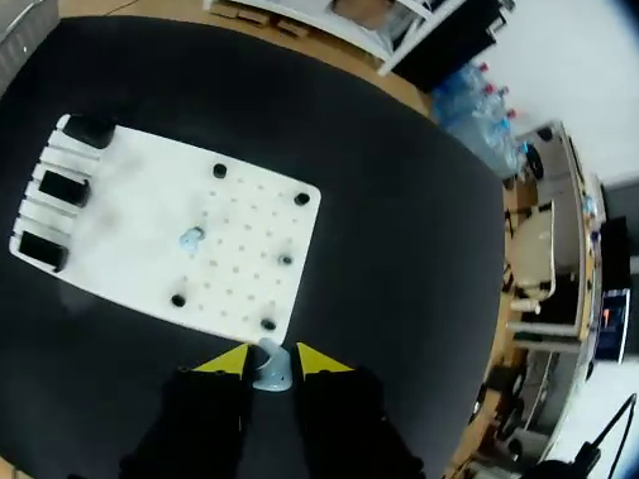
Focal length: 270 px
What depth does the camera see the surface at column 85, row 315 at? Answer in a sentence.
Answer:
The camera is separated from the surface at column 85, row 315 by 0.164 meters.
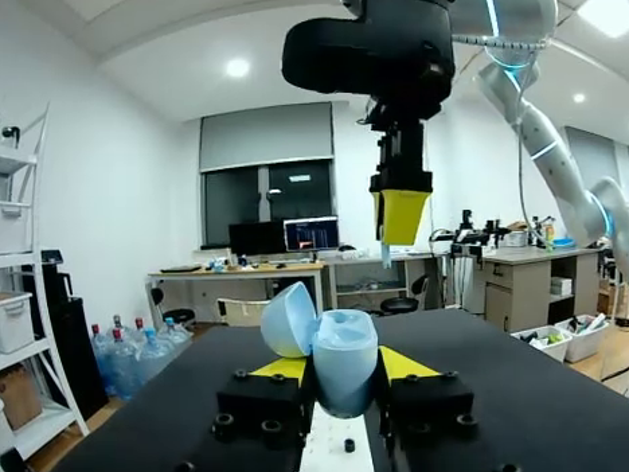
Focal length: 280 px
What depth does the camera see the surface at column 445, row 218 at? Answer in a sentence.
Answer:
The camera is separated from the surface at column 445, row 218 by 2.897 meters.
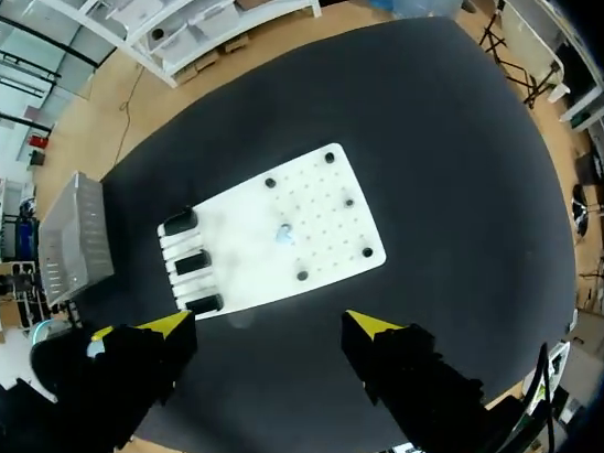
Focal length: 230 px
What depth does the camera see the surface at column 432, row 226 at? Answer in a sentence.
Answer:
The camera is separated from the surface at column 432, row 226 by 0.256 meters.
